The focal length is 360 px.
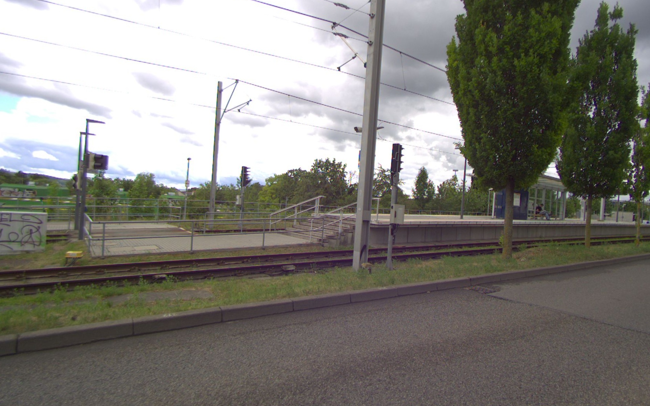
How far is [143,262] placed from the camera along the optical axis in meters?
9.34

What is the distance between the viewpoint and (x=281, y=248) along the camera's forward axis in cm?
1264

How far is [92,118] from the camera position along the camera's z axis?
40.6 feet

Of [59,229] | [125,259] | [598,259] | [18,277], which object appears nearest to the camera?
[18,277]

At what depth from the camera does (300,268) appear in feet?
32.6

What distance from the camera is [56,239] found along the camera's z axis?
490 inches

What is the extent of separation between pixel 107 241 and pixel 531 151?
1328cm

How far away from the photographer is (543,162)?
1021 centimetres

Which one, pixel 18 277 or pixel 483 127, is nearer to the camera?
pixel 18 277

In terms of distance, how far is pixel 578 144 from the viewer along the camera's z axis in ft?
43.7

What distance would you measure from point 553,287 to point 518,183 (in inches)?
182

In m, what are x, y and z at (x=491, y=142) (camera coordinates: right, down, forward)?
(4.71, -1.64, 10.20)

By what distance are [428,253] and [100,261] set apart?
10.5m

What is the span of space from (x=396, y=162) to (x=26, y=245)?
11396mm

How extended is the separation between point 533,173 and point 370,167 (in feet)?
16.1

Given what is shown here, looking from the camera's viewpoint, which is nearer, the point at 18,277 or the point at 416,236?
the point at 18,277

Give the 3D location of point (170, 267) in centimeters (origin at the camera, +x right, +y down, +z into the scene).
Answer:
(-407, 165, 942)

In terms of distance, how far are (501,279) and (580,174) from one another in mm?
8460

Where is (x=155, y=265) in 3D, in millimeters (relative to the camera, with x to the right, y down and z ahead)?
(-4018, 1415, 8473)

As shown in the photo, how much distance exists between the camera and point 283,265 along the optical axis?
9.50m

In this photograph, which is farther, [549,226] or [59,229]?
[549,226]

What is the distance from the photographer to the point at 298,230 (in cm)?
1570

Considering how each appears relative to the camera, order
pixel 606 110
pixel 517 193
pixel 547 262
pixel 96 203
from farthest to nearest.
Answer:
1. pixel 517 193
2. pixel 96 203
3. pixel 606 110
4. pixel 547 262
